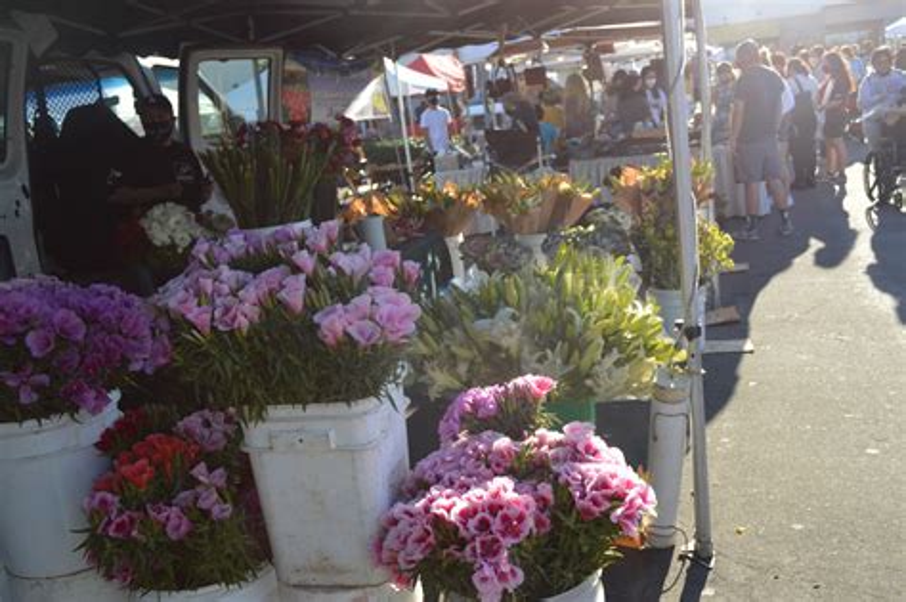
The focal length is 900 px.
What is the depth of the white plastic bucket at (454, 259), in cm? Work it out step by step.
Endpoints: (452, 235), (463, 279)
True size ≈ 27.5 cm
Apparent size = √((463 − 452)² + (279 − 235)²) = 45 px
Depth = focal length × true size ÷ apparent size = 900 × 27.5 ÷ 45 = 550.0 cm
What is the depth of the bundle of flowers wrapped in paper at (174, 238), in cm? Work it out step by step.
Endpoints: (194, 212), (153, 266)
True size ≈ 28.3 cm
Apparent size = √((194 − 153)² + (266 − 212)²) = 68 px
Depth = focal length × true size ÷ apparent size = 900 × 28.3 ÷ 68 = 374.6 cm
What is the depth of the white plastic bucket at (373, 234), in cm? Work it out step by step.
Endpoints: (373, 215), (373, 249)
True size ≈ 16.1 cm
Apparent size = 249 − 215 = 34 px
Depth = focal length × true size ÷ apparent size = 900 × 16.1 ÷ 34 = 426.2 cm
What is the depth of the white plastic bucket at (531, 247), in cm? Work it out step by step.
Endpoints: (514, 236), (546, 236)
True size ≈ 17.9 cm
Apparent size = 546 − 514 = 32 px
Depth = focal length × true size ÷ apparent size = 900 × 17.9 ÷ 32 = 503.4 cm
